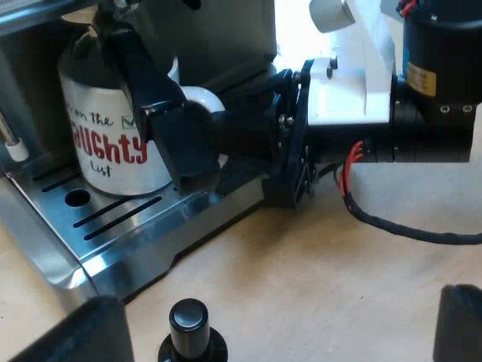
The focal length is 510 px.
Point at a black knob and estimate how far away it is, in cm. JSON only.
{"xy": [191, 344], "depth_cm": 33.0}
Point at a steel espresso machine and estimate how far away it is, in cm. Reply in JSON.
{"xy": [225, 33], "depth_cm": 47.9}
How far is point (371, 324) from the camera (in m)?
0.40
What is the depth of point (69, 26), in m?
0.36
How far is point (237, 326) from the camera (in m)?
0.39
